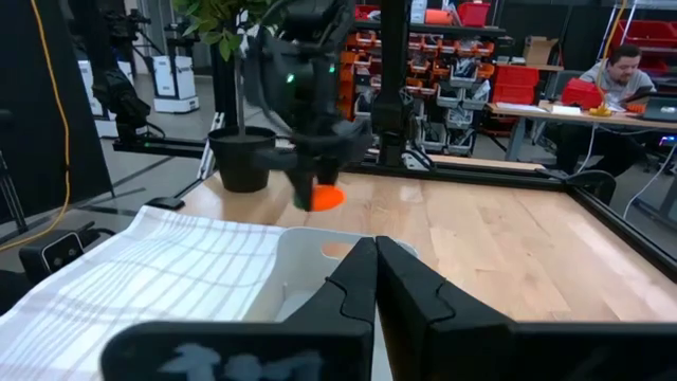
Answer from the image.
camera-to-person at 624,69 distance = 6.8 ft
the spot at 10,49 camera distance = 6.3 ft
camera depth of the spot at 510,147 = 7.8 ft
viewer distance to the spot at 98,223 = 6.9 ft
